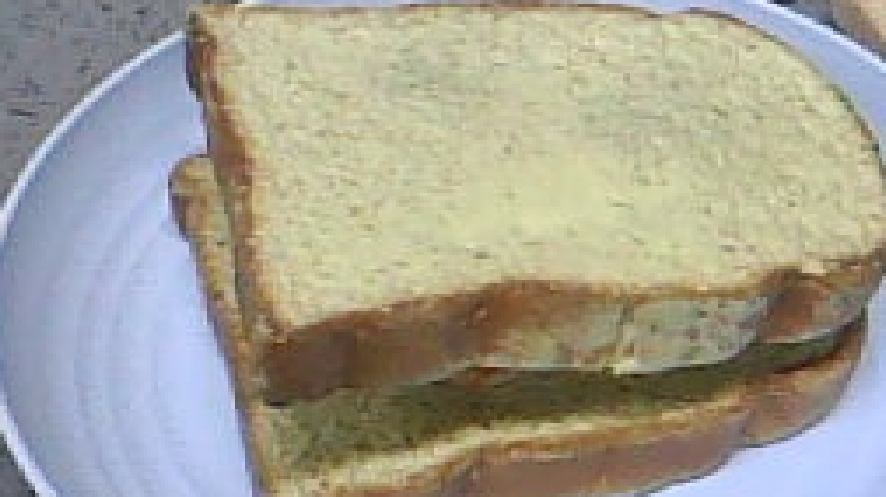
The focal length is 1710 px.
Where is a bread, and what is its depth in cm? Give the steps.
Location: (520, 187)
Edge pixels: (229, 205), (878, 153)
Size in the image = sqrt((878 - 229)**2 + (205 - 153)**2) = 651 px
Actual size ~ 14.0 cm
Depth = focal length * actual size / size in the image = 1710 * 14.0 / 651 = 36.8 cm
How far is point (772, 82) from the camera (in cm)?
38.7
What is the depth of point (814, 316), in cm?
34.5
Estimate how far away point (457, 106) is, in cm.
35.8
